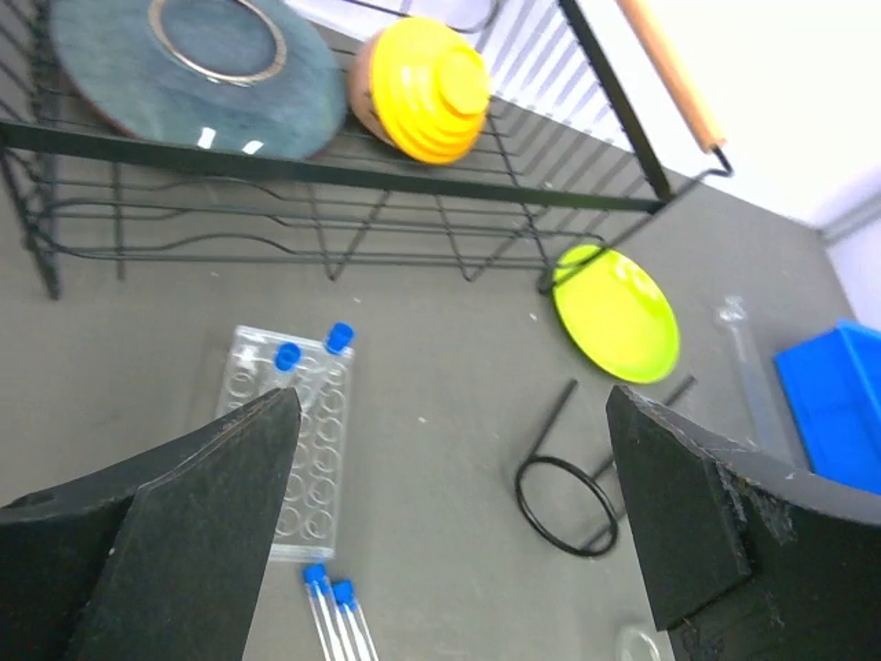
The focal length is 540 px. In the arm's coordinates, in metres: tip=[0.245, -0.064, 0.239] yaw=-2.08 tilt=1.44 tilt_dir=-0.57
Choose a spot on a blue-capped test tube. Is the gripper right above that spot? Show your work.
Blue-capped test tube: pixel (353, 620)
Where the gripper would land: (291, 541)
Gap right in the image ≈ 0.044 m
Gap up in the image ≈ -0.041 m
Image right, in the arm's axes = (cos(yaw), sin(yaw)) = (cos(-2.08), sin(-2.08)) = (-0.487, -0.873)
Image up, in the arm's axes = (-sin(yaw), cos(yaw)) = (0.873, -0.487)
Move = gap right × image right + gap up × image up = 0.044 × (-0.487, -0.873) + (-0.041) × (0.873, -0.487) = (-0.057, -0.018) m
New position = tip + move = (0.245, -0.064) + (-0.057, -0.018) = (0.188, -0.082) m
Length of the move = √((-0.057)² + (-0.018)²) = 0.060 m
Lined up (within 0.02 m)? 0.060 ≥ 0.02, so no
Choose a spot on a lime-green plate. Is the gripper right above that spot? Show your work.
Lime-green plate: pixel (613, 310)
Where the gripper would land: (291, 541)
Gap right in the image ≈ 0.281 m
Gap up in the image ≈ 0.245 m
Image right, in the arm's axes = (cos(yaw), sin(yaw)) = (cos(-2.08), sin(-2.08)) = (-0.487, -0.873)
Image up, in the arm's axes = (-sin(yaw), cos(yaw)) = (0.873, -0.487)
Move = gap right × image right + gap up × image up = 0.281 × (-0.487, -0.873) + 0.245 × (0.873, -0.487) = (0.077, -0.365) m
New position = tip + move = (0.245, -0.064) + (0.077, -0.365) = (0.322, -0.429) m
Length of the move = √(0.077² + (-0.365)²) = 0.373 m
Lined up (within 0.02 m)? 0.373 ≥ 0.02, so no
